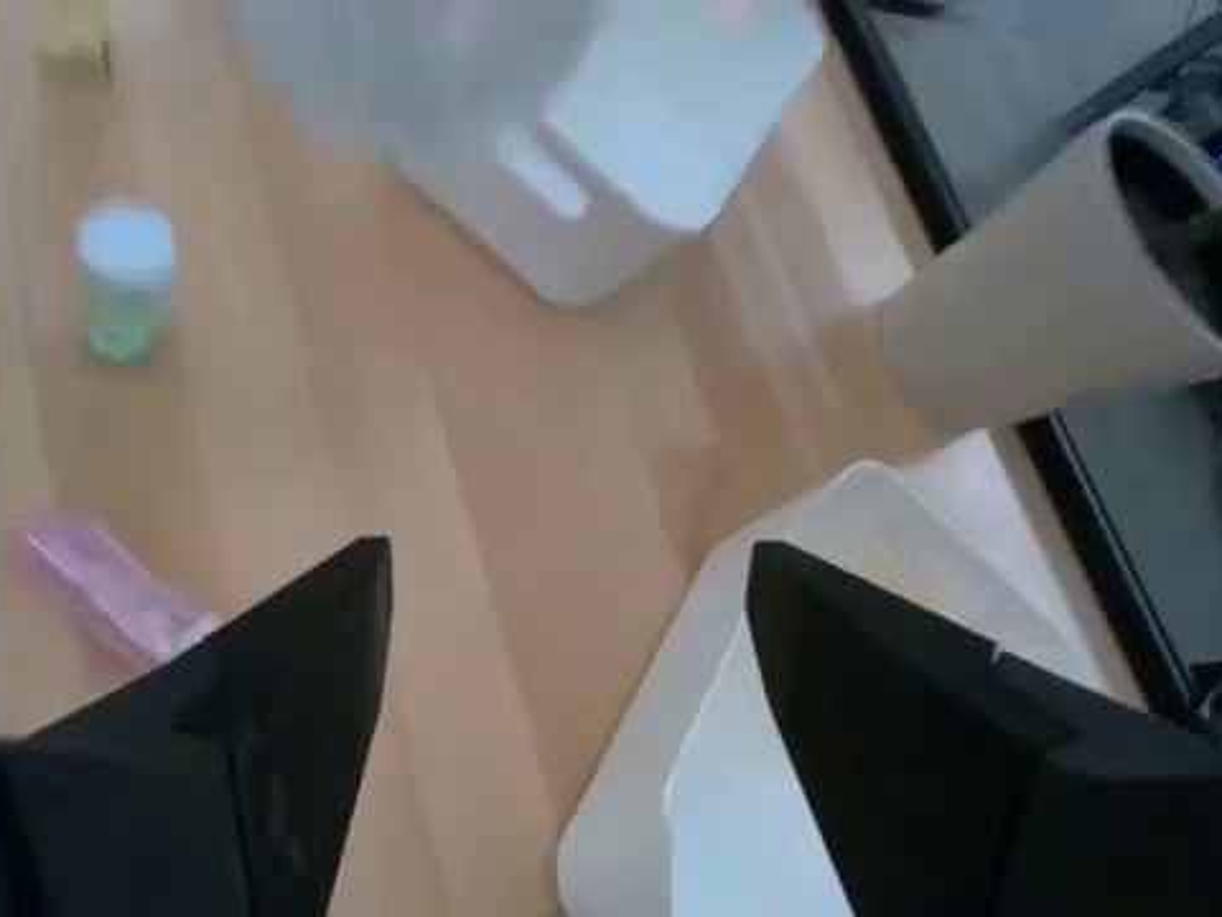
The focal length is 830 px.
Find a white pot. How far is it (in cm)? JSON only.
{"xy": [1042, 319], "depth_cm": 38.4}
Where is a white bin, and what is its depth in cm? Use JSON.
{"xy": [747, 857], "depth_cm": 32.6}
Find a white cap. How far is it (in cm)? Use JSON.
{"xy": [126, 233], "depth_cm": 24.1}
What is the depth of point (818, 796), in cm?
9.2
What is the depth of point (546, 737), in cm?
30.8
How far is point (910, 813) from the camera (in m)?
0.076
